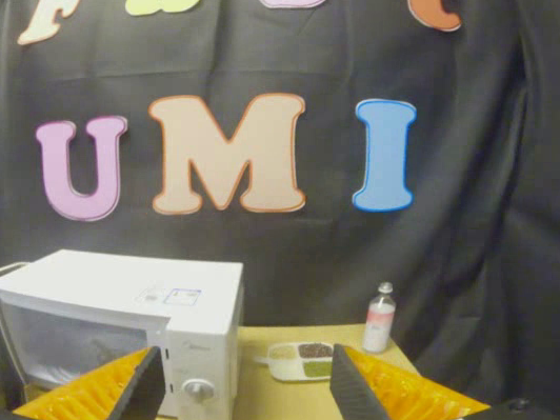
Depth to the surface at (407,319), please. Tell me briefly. The depth is 35.0in.
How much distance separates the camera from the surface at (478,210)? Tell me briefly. It's roughly 32.6in from the lens.
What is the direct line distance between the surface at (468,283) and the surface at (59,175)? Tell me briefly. Estimated: 49.0in.
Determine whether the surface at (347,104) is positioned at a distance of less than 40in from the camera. yes
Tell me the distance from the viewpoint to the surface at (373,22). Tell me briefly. Roughly 29.5in.
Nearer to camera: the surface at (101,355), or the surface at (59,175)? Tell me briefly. I'd say the surface at (101,355).
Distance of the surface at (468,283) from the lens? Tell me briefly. Estimated at 34.8in.
